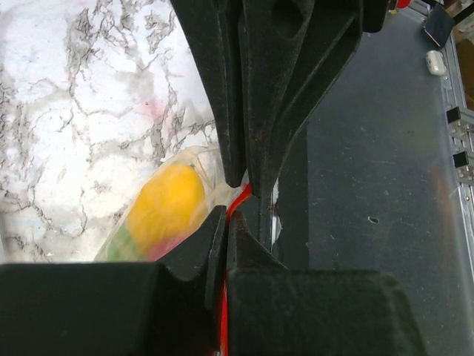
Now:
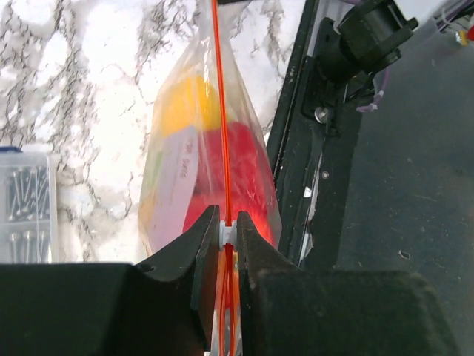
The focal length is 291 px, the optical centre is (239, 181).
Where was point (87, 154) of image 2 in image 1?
[30, 176]
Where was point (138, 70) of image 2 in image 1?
[72, 82]
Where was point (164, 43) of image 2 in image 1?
[94, 51]
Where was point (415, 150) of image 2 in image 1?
[366, 118]
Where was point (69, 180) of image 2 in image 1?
[13, 206]
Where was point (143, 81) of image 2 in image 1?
[78, 92]
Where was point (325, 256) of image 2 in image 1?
[296, 236]
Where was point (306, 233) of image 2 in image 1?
[274, 217]
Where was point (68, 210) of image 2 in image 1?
[17, 237]
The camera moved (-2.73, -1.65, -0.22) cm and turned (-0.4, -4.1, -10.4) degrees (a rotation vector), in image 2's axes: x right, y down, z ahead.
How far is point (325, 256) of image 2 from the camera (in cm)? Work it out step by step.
Same point in image 1: (296, 236)
Lens distortion: small
Without the rotation = (296, 236) rotated by (0.4, 4.1, 10.4) degrees = (307, 246)
Parallax in x = 307 - 325 = -18 px
Pixels from centre = 307 - 239 = 68 px
Depth = (focal length × move right - pixels from centre × move ahead) / parallax = (291 × (-2.73) - 68 × (-0.22)) / (-18) = (-794.43 - (-14.96)) / (-18) = -779.47 / (-18) = 43.3 cm
